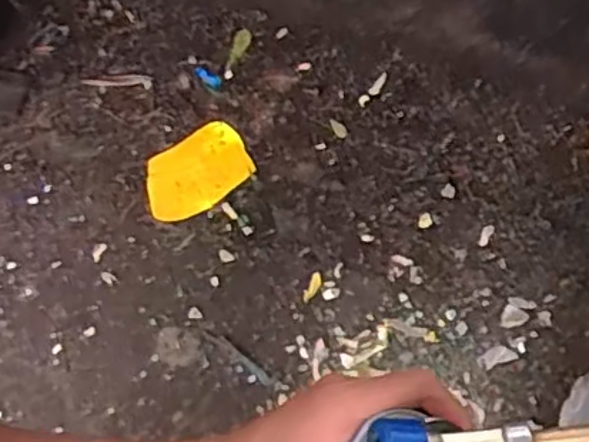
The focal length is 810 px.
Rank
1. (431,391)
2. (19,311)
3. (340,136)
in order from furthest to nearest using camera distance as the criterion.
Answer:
1. (340,136)
2. (19,311)
3. (431,391)

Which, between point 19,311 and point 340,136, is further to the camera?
point 340,136

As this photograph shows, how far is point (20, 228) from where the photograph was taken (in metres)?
1.468

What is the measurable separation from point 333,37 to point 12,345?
84.2 cm

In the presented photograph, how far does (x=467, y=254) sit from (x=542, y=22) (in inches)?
17.61

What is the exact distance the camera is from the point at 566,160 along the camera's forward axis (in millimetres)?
1594

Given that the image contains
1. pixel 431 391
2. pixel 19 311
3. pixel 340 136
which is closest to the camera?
pixel 431 391

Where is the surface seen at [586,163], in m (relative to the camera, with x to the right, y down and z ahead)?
(0.570, -0.113, 1.602)

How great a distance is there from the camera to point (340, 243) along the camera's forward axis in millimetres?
1497

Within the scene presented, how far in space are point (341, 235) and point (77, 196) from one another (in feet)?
1.619

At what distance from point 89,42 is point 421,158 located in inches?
27.64

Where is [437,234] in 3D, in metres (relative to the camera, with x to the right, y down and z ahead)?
(0.263, 0.025, 1.509)

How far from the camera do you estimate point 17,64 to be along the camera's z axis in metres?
1.600

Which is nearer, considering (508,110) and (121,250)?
(121,250)

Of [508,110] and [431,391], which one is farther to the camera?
[508,110]

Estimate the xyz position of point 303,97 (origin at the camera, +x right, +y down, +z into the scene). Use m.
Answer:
(0.017, -0.242, 1.596)

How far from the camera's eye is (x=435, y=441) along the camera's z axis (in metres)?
0.325

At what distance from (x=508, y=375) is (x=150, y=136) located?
2.606ft

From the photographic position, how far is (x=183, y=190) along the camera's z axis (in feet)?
4.967

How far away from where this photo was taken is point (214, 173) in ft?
5.042

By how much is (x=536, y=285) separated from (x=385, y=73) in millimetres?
506

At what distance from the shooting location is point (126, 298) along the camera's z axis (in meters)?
1.437

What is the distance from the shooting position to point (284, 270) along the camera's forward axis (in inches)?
57.87
